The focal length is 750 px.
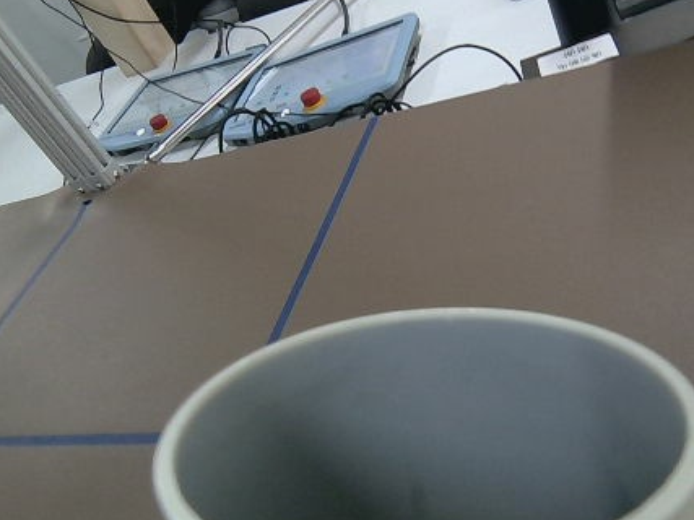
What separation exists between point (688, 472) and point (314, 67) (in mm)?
1126

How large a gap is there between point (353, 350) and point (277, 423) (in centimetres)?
2.1

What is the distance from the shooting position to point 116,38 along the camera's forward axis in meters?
1.611

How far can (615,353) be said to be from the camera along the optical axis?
13.4cm

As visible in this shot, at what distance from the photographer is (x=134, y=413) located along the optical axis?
623mm

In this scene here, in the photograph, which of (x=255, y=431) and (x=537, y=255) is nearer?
(x=255, y=431)

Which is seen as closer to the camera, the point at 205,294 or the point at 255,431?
the point at 255,431

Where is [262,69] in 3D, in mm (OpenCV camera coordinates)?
(-141, -320, 1268)

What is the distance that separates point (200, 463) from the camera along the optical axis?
13.6 centimetres

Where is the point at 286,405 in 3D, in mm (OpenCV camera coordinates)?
(-12, 30, 154)

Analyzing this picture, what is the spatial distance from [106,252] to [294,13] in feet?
2.703

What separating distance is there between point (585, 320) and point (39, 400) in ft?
1.623

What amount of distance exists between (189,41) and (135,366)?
3.868ft

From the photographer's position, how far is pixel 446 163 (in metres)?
0.683

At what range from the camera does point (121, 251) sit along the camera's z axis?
0.846 meters

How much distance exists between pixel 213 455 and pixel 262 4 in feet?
5.323

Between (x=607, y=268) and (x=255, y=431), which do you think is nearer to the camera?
(x=255, y=431)

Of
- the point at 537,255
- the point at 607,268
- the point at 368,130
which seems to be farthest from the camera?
the point at 368,130

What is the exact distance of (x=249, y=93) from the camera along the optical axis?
47.91 inches

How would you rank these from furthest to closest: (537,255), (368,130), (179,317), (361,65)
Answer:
(361,65) > (368,130) > (179,317) > (537,255)

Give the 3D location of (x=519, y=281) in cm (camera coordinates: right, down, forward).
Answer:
(12.3, 1.6, 53.1)

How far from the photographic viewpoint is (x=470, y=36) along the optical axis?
1.081 m

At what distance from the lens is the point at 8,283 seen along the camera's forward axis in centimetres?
91.3
